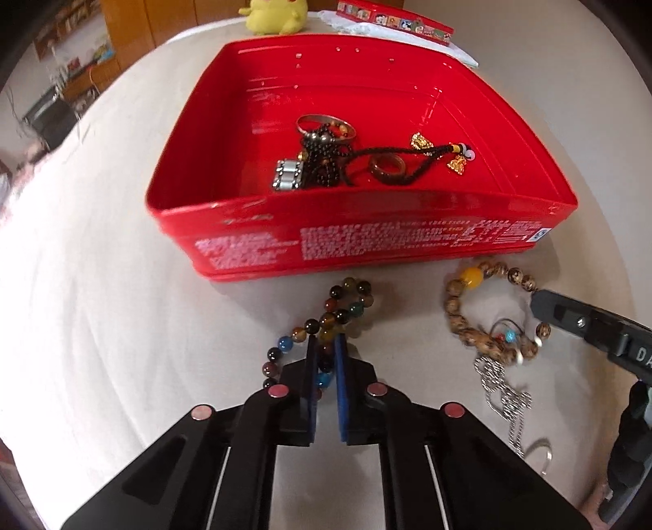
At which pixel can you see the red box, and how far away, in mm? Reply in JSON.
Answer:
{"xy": [367, 241], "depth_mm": 111}

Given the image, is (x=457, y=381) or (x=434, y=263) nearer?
(x=457, y=381)

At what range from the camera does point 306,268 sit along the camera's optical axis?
0.129 m

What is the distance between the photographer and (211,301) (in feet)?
0.423

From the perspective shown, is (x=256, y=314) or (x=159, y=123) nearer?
(x=256, y=314)

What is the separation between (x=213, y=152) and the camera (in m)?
0.144

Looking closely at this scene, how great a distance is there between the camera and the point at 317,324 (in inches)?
4.92

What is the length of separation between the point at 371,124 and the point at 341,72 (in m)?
0.087

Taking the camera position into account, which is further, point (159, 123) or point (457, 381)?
point (159, 123)

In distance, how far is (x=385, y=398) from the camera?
7.3 cm

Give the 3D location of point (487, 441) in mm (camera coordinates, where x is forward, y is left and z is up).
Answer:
(49, -46, -47)

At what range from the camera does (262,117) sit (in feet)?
0.628

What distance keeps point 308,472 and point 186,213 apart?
130 mm

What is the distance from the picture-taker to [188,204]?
109mm

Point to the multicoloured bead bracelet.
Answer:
(326, 322)

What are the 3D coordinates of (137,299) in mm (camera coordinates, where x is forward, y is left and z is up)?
(124, 119, -14)

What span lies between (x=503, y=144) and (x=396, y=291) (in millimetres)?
178

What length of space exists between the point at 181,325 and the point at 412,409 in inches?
4.83

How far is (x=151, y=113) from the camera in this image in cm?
19.8
